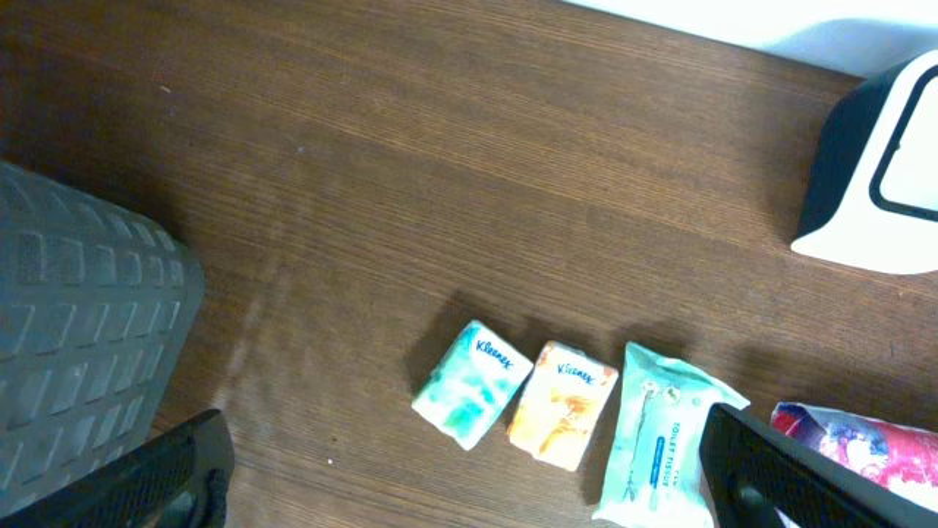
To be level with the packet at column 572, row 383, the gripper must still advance 0.19 m.
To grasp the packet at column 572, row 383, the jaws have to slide right.
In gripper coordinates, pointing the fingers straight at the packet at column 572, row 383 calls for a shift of 0.07 m right and 0.15 m down.
